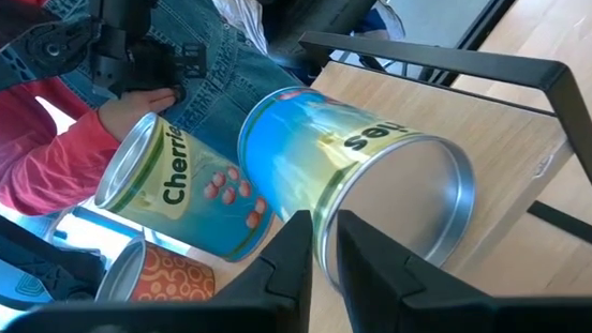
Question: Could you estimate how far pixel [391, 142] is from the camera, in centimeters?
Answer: 11.3 centimeters.

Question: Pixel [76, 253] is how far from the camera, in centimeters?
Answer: 64.0 centimeters.

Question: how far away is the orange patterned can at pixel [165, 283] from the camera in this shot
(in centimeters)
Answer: 22.4 centimeters.

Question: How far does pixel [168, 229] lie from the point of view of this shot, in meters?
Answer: 0.214 meters.

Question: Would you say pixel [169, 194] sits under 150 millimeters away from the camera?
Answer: No.

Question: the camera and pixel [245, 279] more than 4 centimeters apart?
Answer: Yes.

